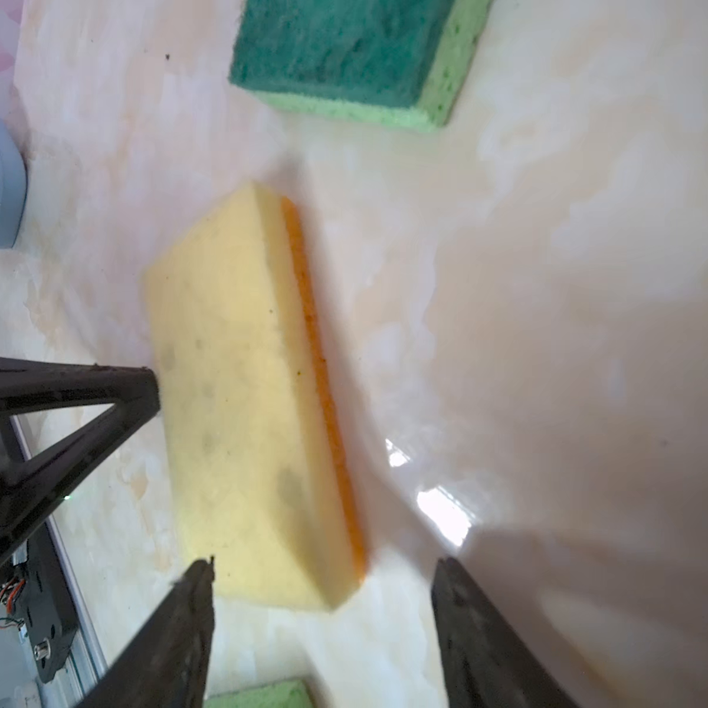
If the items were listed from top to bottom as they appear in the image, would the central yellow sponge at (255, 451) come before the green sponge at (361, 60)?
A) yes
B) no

B

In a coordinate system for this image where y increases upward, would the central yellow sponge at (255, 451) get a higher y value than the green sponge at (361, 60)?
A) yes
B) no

B

